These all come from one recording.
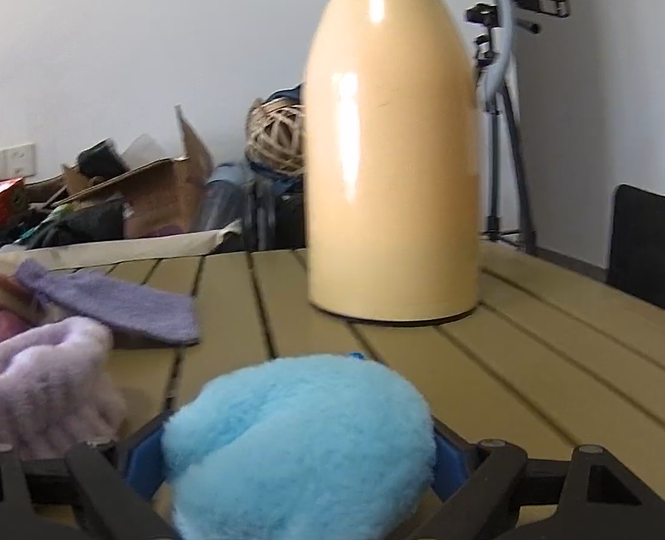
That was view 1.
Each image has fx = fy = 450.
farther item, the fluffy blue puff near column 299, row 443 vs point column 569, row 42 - point column 569, row 42
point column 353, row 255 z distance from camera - 31.8 cm
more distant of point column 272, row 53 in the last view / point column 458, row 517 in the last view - point column 272, row 53 in the last view
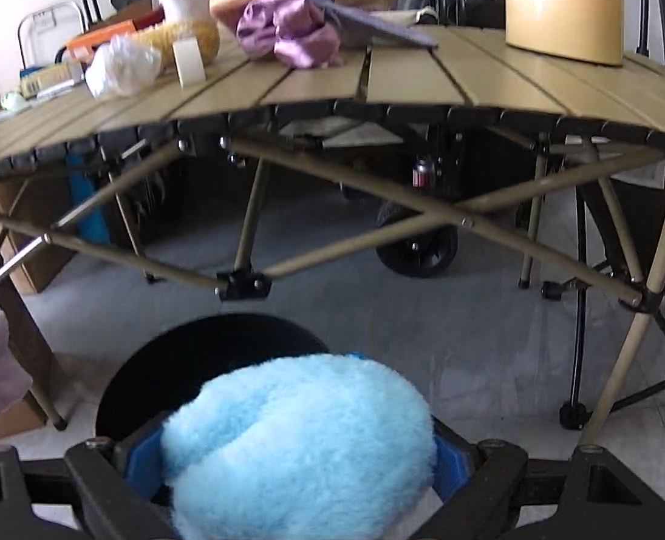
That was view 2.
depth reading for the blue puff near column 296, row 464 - 8.9 cm
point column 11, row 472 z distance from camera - 6.4 cm
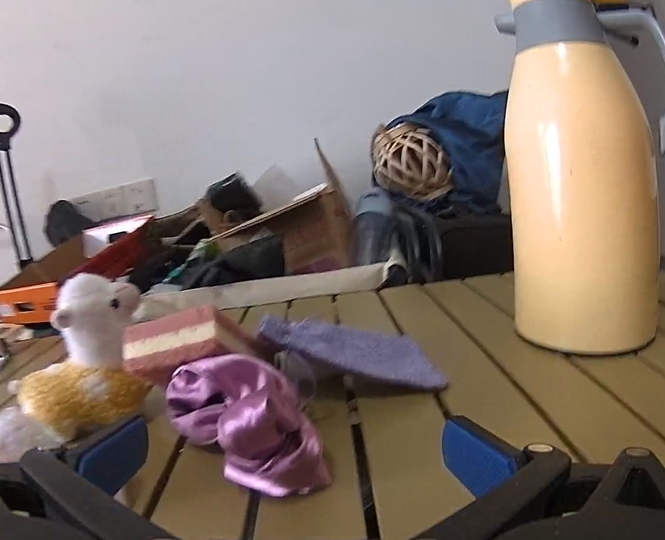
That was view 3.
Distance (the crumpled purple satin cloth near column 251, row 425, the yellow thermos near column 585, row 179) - 28.7 cm
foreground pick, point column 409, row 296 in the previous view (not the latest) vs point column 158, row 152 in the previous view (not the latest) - point column 158, row 152 in the previous view (not the latest)
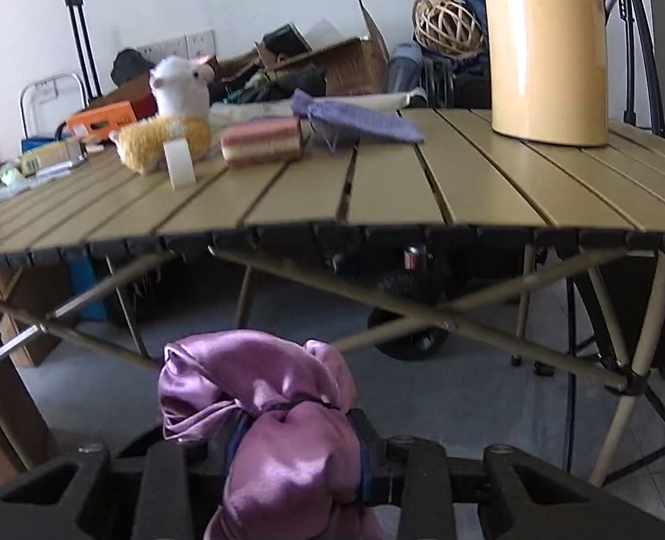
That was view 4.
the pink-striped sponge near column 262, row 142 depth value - 39.9 cm
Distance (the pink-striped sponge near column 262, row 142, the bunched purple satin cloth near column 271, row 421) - 33.3 cm
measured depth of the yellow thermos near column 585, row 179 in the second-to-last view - 29.8 cm
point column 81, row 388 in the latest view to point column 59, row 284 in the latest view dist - 34.1 cm
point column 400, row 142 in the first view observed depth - 29.0 cm
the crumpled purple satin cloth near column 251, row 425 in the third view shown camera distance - 19.8 cm
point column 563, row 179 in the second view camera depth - 32.5 cm
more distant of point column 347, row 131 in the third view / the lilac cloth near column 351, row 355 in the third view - point column 347, row 131 in the third view
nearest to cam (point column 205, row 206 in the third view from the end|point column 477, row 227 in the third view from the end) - point column 477, row 227 in the third view from the end
